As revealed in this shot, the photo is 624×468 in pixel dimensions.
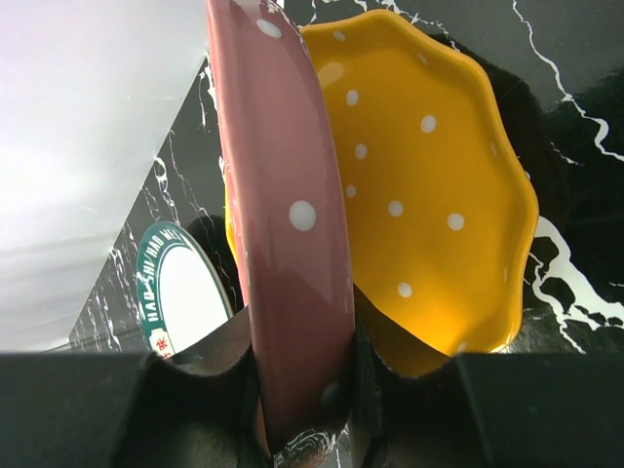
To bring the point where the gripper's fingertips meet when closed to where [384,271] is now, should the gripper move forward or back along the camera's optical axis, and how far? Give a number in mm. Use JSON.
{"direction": "forward", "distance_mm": 47}

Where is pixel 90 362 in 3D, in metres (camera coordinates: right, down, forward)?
(-0.020, 0.011, 0.034)

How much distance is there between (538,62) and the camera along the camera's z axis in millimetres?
142

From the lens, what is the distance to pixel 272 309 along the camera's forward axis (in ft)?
0.263

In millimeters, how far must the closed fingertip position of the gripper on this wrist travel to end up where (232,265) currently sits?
184

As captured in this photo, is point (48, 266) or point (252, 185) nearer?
point (252, 185)

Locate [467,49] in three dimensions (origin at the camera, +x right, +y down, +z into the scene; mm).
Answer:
(64, -80, 159)

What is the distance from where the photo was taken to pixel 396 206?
0.185 metres

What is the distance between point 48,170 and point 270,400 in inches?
14.10

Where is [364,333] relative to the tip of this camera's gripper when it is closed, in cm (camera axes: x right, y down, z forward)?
(1.3, 0.3, -6.0)

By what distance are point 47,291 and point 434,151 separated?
0.638 m

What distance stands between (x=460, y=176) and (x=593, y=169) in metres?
0.046

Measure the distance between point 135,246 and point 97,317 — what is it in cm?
27.7

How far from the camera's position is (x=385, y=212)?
190mm

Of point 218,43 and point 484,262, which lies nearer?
point 218,43

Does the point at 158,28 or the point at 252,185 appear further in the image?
the point at 158,28

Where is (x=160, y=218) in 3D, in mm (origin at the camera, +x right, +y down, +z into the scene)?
(-167, -21, 409)

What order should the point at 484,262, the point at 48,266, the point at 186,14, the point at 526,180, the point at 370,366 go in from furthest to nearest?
the point at 48,266
the point at 186,14
the point at 484,262
the point at 526,180
the point at 370,366

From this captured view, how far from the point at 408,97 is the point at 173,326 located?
0.348m

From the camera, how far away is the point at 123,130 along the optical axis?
336 millimetres

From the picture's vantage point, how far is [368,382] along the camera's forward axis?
68 millimetres

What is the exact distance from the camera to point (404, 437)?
0.053m

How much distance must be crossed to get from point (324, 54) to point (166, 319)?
337 millimetres

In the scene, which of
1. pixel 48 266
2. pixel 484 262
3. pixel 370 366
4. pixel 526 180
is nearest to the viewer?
pixel 370 366

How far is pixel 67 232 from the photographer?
0.454 m

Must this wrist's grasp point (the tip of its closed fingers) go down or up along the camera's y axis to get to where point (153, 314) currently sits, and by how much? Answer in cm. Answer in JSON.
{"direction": "down", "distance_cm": 6.6}

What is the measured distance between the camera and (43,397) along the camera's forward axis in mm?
32
